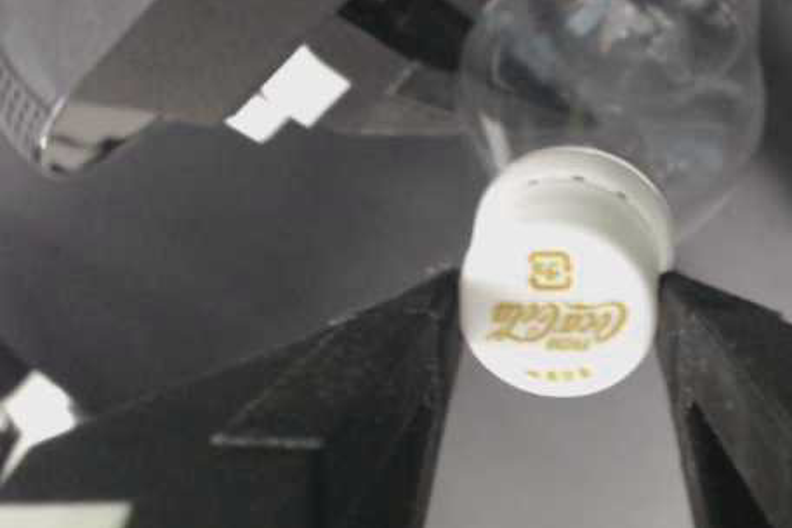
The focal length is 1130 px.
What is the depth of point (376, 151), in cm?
33.7
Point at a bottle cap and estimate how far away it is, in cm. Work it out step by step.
Position in the image: (560, 296)
Edge pixels: (541, 394), (587, 148)
Apparent span = √((587 - 541)² + (394 - 148)²) = 250 px
Physical span ≈ 3.7 cm
Distance from the camera = focal length × physical span / apparent span = 1130 × 3.7 / 250 = 16.7 cm
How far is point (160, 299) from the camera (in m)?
0.379
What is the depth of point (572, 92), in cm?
19.5
